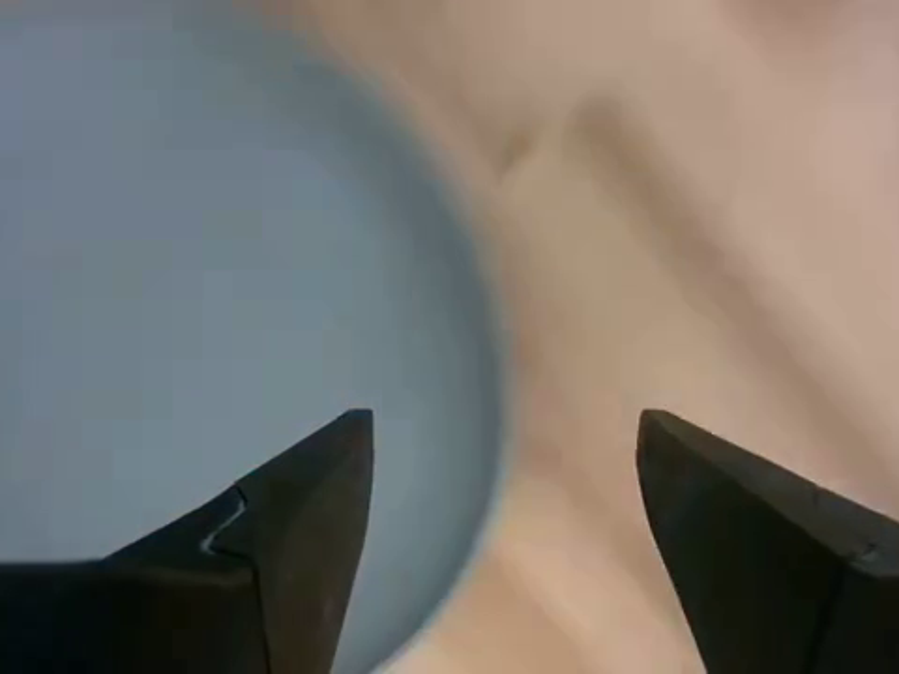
| depth at the grey plate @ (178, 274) | 224 mm. |
| the grey plate left-right relation to gripper | Left. |
